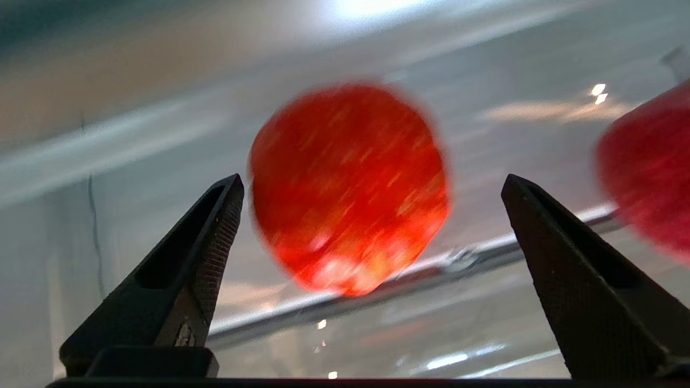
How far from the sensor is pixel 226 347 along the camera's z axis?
0.231 m

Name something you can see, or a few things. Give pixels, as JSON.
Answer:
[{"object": "tomato", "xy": [349, 189]}]
